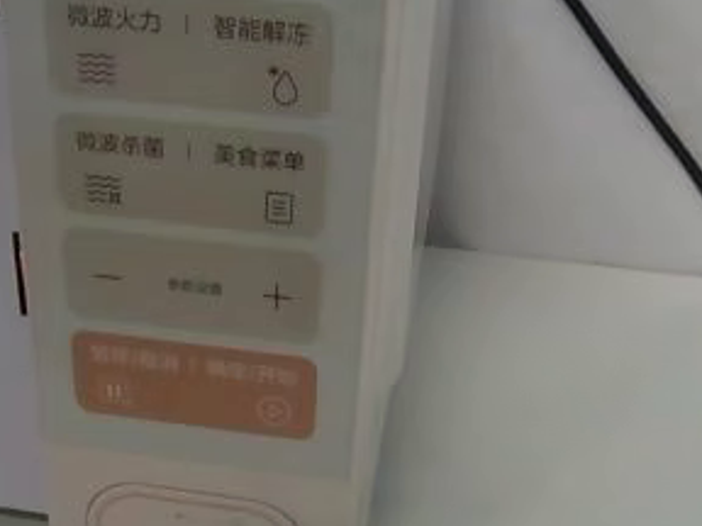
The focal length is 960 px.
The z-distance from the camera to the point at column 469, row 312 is 0.444m.
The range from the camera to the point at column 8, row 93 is 0.196m.
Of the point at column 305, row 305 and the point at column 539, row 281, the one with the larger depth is the point at column 539, row 281.
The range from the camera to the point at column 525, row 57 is 0.464m.
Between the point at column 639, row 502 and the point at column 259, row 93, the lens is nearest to the point at column 259, row 93.
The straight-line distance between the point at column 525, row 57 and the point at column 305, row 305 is 0.293m.
